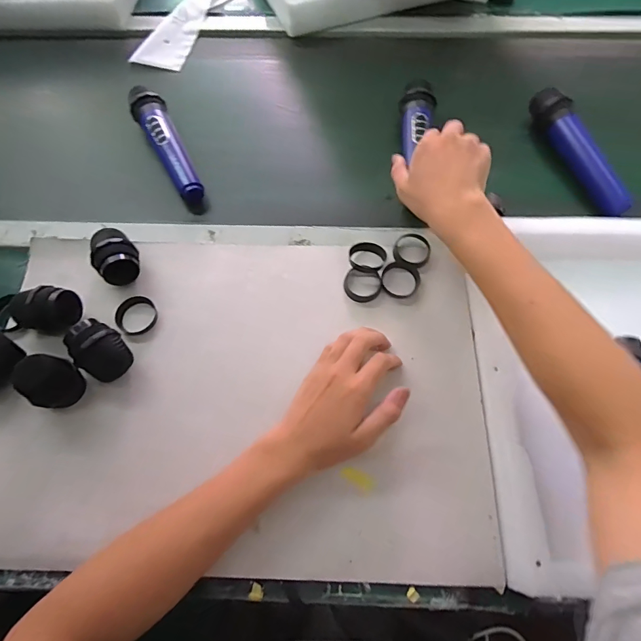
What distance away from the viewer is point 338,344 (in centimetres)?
39.4

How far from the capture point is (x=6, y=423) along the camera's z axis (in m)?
0.421

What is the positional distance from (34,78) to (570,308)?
1.129 metres

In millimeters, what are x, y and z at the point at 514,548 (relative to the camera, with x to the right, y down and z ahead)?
(161, 190, 339)

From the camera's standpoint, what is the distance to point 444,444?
395 millimetres

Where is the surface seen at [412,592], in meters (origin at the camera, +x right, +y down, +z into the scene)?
(0.078, 0.231, 0.346)

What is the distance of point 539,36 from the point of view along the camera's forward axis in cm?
66.6

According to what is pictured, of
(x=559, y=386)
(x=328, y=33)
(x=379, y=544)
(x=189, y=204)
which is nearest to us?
(x=559, y=386)

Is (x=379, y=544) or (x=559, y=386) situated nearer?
(x=559, y=386)

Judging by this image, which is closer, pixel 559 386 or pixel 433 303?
pixel 559 386

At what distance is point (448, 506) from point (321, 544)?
0.121m

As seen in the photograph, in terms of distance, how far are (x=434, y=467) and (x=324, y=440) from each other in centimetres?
11.7

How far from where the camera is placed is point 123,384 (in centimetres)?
43.9

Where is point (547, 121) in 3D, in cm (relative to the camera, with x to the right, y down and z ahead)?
(30.3, -26.6, 54.3)

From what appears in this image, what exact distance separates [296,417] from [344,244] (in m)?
0.219

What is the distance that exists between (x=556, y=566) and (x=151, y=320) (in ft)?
1.433

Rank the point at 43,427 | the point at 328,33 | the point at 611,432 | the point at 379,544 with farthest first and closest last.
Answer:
1. the point at 328,33
2. the point at 43,427
3. the point at 379,544
4. the point at 611,432

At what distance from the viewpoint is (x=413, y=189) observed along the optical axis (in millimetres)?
414

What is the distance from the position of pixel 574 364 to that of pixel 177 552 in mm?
331

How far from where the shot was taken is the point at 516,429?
1.194 ft

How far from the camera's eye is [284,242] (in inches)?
19.55

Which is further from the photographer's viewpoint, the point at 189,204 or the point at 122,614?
the point at 189,204

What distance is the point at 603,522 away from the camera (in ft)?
0.834
